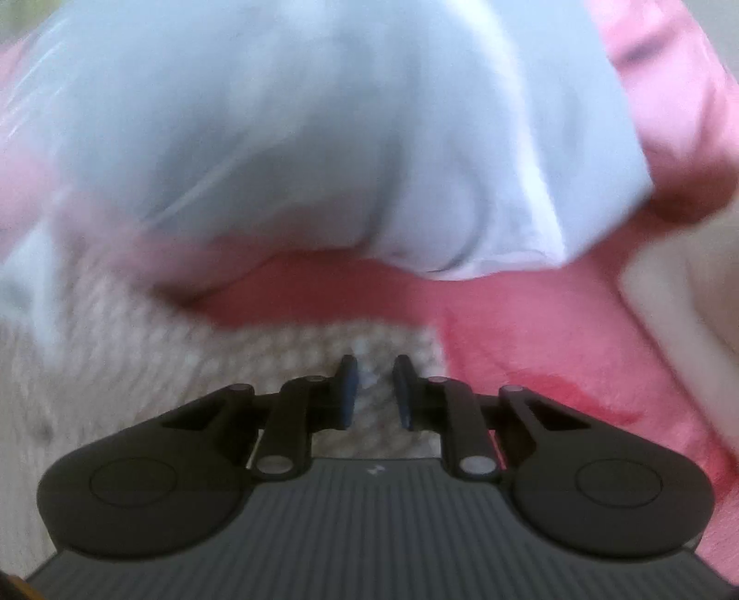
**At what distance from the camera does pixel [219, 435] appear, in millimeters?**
64 mm.

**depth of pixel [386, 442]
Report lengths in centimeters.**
Roughly 11.7 cm.

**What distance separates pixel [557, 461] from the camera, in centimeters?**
It's 5.6 cm away.

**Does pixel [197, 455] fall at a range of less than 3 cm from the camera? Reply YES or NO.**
NO

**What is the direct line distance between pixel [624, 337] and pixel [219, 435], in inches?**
Somewhere around 7.8 in.

